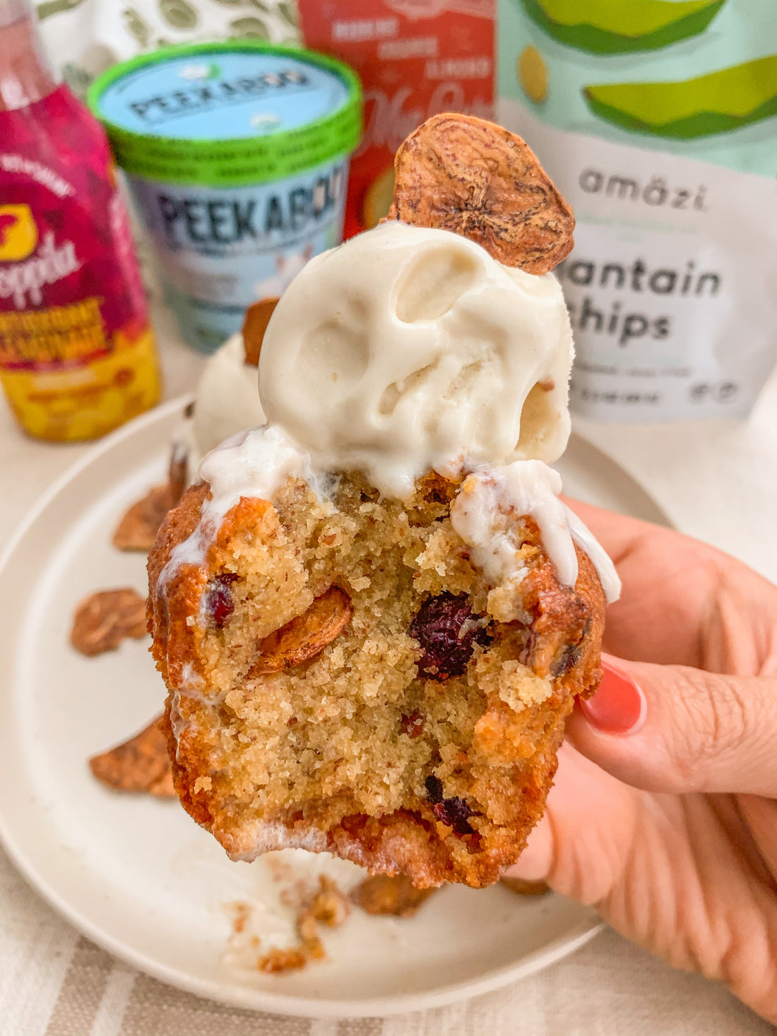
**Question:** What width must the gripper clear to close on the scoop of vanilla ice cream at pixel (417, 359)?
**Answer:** To fit around the scoop of vanilla ice cream at pixel (417, 359), the fingers should spread 4.3 centimetres.

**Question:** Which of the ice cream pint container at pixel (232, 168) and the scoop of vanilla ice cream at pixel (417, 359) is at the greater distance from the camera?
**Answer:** Between the ice cream pint container at pixel (232, 168) and the scoop of vanilla ice cream at pixel (417, 359), the one lying at greater depth is the ice cream pint container.

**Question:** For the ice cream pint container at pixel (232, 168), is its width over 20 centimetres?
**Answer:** No

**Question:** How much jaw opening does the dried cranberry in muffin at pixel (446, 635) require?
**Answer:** In reality, the dried cranberry in muffin at pixel (446, 635) is 1.3 centimetres wide.

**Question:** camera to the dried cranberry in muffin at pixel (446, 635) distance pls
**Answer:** In this image, the depth of the dried cranberry in muffin at pixel (446, 635) is roughly 17.6 centimetres.

